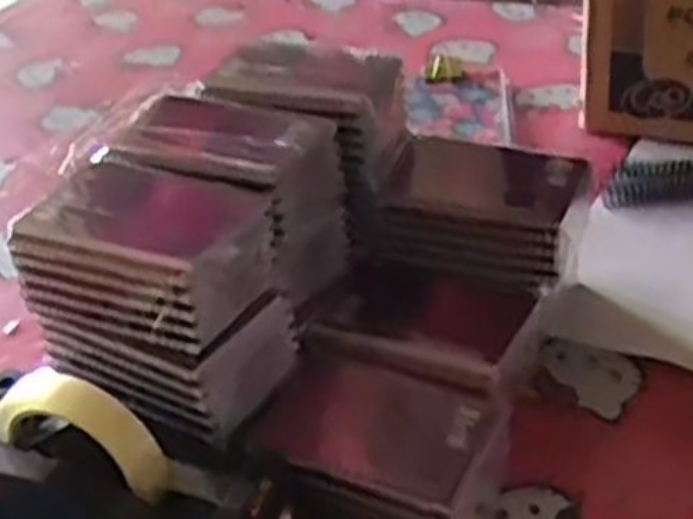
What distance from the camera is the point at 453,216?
0.666 metres

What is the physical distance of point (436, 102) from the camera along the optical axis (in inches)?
40.00

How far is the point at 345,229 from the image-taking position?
0.690m

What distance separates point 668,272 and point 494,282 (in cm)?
16.2

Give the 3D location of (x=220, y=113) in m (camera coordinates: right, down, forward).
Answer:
(-0.085, -0.098, 0.670)

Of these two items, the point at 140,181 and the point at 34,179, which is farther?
the point at 34,179

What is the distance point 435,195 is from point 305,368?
0.156m

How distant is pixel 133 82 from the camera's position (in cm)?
115.3

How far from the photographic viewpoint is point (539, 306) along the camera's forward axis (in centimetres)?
67.0

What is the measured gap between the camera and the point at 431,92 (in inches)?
40.70

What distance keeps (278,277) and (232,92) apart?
0.550 ft

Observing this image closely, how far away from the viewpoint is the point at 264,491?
509 mm

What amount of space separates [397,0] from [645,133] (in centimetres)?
46.3

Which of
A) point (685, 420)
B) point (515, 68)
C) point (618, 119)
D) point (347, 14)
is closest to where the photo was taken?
point (685, 420)

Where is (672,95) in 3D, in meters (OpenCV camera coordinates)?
(0.289, -0.146, 0.876)

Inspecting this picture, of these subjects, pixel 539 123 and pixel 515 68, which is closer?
pixel 539 123

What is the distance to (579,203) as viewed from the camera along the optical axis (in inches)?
27.53

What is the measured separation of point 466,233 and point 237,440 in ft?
0.676

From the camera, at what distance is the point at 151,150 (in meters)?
0.639

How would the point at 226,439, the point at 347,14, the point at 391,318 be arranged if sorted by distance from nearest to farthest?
the point at 226,439 < the point at 391,318 < the point at 347,14

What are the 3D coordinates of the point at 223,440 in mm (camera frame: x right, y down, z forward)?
(-70, 103, 566)

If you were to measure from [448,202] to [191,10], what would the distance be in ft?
2.579

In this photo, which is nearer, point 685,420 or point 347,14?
point 685,420
